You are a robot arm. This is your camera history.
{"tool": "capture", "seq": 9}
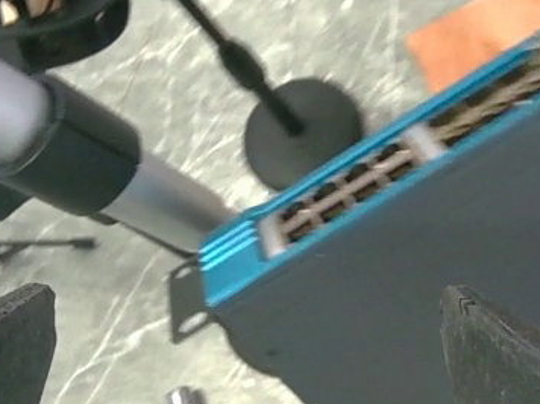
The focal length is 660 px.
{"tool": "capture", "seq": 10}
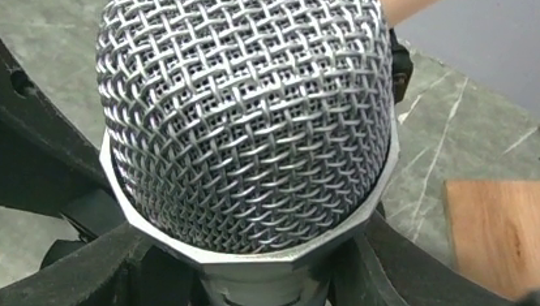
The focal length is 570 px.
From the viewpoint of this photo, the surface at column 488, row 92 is 60.2cm away.
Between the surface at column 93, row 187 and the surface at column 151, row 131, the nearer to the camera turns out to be the surface at column 151, row 131.
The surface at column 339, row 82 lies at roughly 7.7cm from the camera.
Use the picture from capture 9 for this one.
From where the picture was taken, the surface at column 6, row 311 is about 12.2cm away.
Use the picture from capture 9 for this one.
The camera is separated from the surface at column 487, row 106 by 23.1cm.
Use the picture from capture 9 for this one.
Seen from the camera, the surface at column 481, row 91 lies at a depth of 24.0cm.
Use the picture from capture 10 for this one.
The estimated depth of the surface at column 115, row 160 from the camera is 9.3cm.
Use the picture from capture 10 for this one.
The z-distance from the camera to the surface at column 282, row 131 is 7.7cm.
